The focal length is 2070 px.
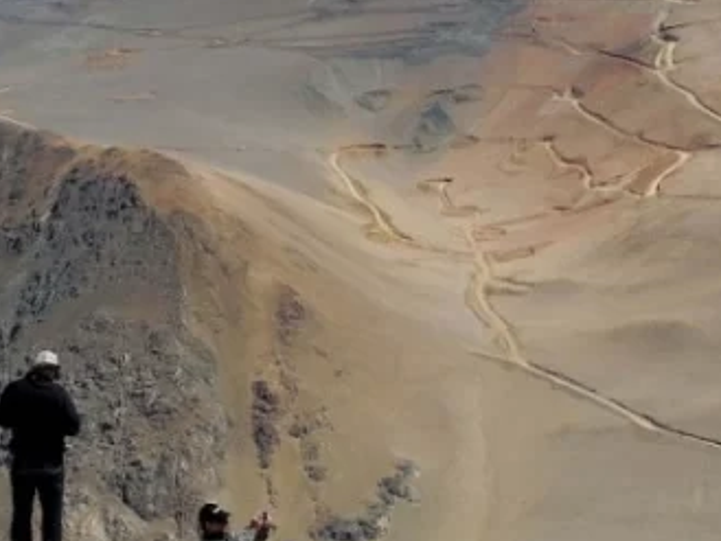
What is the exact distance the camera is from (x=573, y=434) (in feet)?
106

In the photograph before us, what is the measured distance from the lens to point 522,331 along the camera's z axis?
36312 millimetres

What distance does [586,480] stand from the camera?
31140 mm

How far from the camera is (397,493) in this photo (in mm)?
31472

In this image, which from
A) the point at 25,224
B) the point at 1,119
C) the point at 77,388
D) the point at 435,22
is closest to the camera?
the point at 77,388

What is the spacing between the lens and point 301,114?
5058 centimetres

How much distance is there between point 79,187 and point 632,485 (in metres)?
12.3

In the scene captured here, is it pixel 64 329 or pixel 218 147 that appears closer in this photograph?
pixel 64 329

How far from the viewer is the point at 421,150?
4937cm

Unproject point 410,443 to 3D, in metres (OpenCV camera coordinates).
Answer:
(0.79, 2.71, 32.50)

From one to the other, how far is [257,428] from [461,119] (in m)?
20.4

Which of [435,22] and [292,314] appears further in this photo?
[435,22]

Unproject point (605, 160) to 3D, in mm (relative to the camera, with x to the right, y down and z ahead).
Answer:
(5553, -2475, 46525)

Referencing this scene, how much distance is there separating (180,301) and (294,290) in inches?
83.1

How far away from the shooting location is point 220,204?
3577 centimetres

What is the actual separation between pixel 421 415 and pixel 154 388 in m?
4.28

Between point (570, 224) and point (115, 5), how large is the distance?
23992mm

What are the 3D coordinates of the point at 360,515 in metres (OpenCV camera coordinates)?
(0.00, 3.65, 30.94)

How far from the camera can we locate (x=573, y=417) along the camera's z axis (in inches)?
1293

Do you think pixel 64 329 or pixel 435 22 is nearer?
pixel 64 329

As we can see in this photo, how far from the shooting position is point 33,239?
3739 centimetres

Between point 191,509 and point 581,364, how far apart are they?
25.1 feet

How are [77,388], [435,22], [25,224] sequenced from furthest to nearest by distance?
[435,22] > [25,224] > [77,388]
